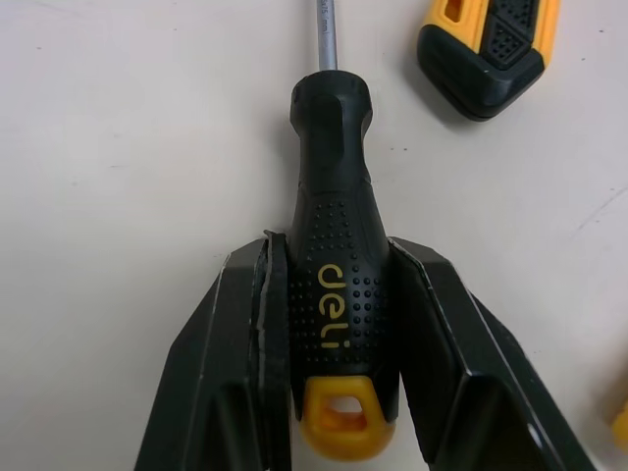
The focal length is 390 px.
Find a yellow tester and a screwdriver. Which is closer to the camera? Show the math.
Yellow tester: at (485, 49), depth ≈ 10.3 cm
Screwdriver: at (339, 255), depth ≈ 7.9 cm
Comparison: 7.9 < 10.3
Closer: screwdriver
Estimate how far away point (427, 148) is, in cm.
11.0
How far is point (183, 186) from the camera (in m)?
0.10
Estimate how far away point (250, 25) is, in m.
0.12
